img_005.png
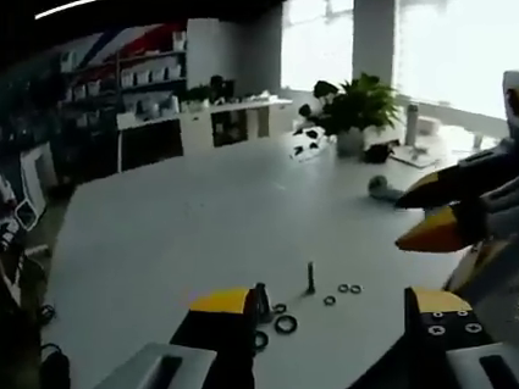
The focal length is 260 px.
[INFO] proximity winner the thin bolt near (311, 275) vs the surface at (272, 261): The thin bolt near (311, 275)
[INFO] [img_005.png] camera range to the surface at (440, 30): 5.7 ft
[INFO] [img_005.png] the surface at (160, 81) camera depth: 14.9 ft
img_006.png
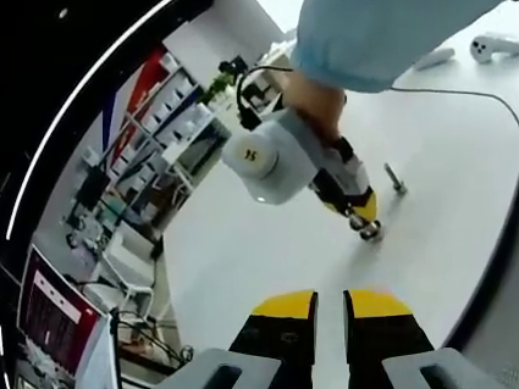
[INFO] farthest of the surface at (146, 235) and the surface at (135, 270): The surface at (146, 235)
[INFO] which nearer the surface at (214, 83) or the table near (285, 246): The table near (285, 246)
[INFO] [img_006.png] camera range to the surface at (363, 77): 0.6 ft
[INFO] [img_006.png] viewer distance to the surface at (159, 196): 15.8 ft
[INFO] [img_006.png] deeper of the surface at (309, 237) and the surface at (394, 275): The surface at (309, 237)
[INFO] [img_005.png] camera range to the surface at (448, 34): 5.4 ft
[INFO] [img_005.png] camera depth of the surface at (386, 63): 7.9 ft
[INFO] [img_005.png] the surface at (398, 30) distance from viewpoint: 7.1 ft
